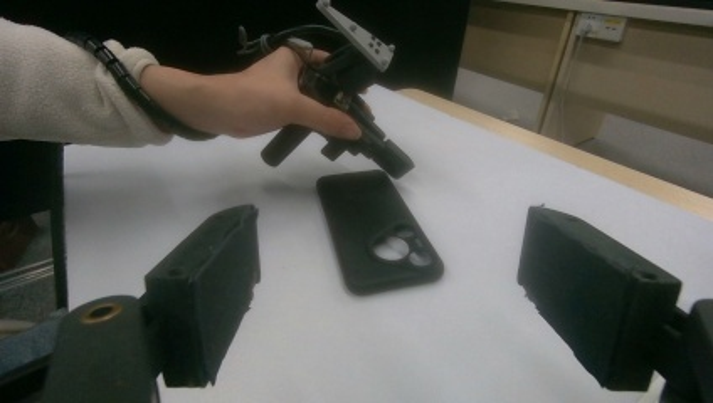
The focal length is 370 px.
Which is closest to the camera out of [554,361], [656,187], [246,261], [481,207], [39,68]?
[246,261]

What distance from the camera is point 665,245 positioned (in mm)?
313

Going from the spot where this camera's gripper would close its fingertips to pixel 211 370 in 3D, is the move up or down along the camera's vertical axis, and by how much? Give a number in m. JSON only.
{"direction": "down", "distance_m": 0.024}

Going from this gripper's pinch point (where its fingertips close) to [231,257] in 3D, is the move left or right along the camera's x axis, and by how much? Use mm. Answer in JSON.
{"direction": "left", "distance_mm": 36}

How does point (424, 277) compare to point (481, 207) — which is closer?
point (424, 277)

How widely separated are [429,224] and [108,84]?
0.287 meters

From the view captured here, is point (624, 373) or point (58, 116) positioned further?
point (58, 116)

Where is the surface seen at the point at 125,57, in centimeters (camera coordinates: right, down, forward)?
(-18.1, -11.5, 28.4)

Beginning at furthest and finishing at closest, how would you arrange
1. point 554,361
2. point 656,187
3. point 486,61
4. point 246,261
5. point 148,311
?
point 486,61 > point 656,187 > point 554,361 > point 246,261 > point 148,311

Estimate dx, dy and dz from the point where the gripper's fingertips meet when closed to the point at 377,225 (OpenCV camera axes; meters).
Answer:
(0.010, 0.011, 0.208)

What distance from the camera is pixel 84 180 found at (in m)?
0.395

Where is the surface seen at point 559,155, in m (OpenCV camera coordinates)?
(0.276, -0.066, 0.493)

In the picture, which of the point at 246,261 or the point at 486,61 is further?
the point at 486,61

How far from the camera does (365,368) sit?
0.724 ft

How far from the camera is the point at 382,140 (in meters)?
0.367

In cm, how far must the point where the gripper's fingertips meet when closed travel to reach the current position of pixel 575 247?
5.1

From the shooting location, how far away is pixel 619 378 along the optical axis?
0.074m

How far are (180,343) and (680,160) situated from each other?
2442mm

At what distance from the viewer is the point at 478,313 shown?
0.255m

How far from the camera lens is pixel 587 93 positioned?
151.7 cm

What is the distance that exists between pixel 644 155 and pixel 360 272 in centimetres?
220.3

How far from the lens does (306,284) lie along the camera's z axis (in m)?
0.276

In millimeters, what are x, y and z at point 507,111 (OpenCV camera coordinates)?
(957, -585, 2307)

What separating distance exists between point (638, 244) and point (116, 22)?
1.035 m

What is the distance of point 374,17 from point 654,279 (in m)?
1.620

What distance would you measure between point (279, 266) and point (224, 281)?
0.724 ft

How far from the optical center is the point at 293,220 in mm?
340
